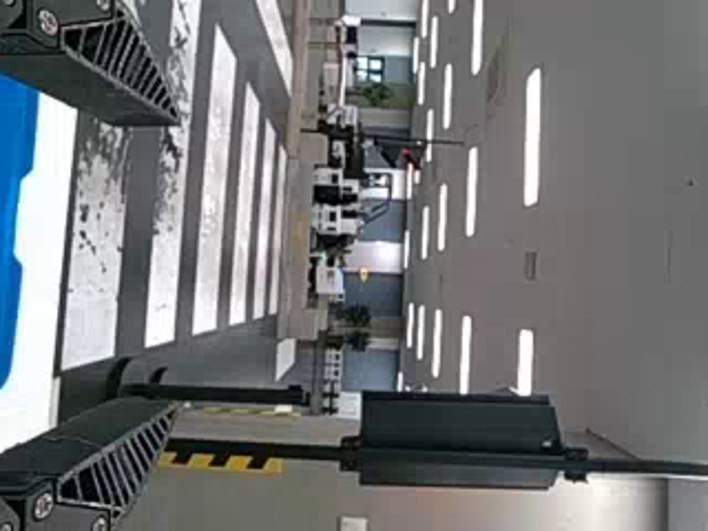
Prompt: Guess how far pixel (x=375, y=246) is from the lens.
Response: 12656 mm or so.

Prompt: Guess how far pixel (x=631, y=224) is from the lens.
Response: 2824 mm or so.

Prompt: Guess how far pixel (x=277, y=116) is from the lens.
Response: 5884 mm or so.

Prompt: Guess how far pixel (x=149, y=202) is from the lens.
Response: 2545 mm or so.

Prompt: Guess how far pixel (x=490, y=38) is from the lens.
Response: 6604 mm or so.

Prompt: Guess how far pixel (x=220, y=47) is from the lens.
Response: 3481 mm or so.

